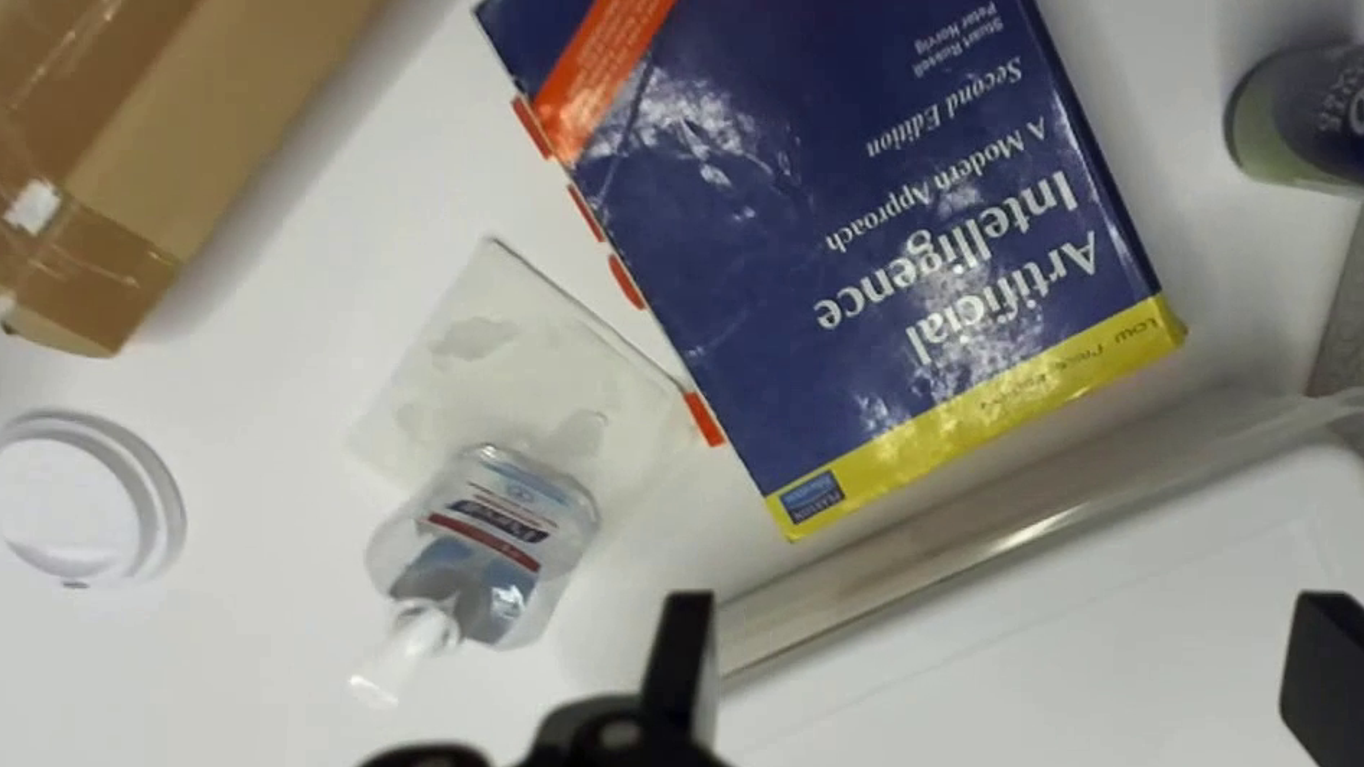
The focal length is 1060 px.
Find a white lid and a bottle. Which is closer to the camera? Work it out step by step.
White lid: at (75, 480), depth ≈ 48.8 cm
Bottle: at (479, 548), depth ≈ 40.3 cm
Depths: 40.3 < 48.8
Answer: bottle
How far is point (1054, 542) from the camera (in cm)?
36.8
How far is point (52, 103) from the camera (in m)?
0.388
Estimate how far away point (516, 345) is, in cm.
47.2
